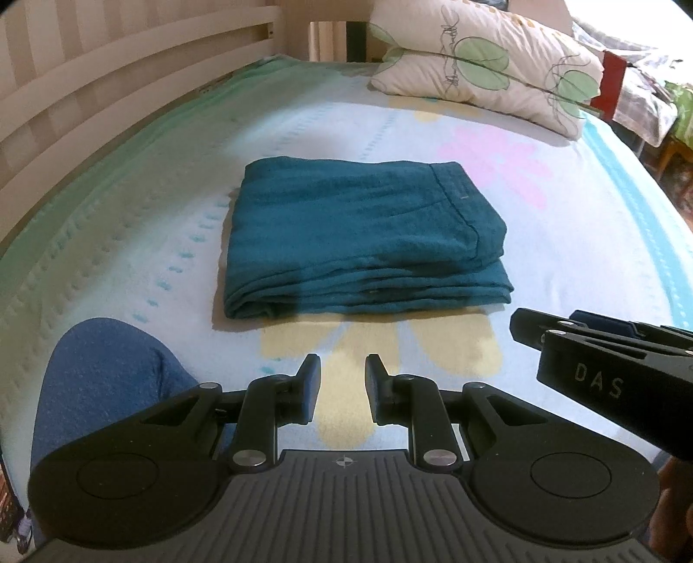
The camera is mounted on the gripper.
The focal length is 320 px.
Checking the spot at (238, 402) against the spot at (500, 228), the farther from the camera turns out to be the spot at (500, 228).
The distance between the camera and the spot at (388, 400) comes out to 96 mm.
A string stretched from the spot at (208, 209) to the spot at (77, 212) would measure 295 mm.
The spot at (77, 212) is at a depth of 425 mm.
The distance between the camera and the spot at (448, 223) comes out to 327 mm.
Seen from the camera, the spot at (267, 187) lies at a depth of 380 mm.
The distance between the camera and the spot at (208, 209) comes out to 418 mm.
